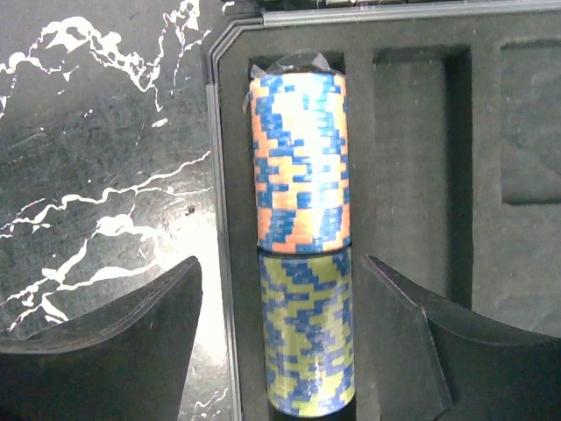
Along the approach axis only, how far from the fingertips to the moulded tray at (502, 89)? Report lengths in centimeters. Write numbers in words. Seven centimetres
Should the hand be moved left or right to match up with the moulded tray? Right
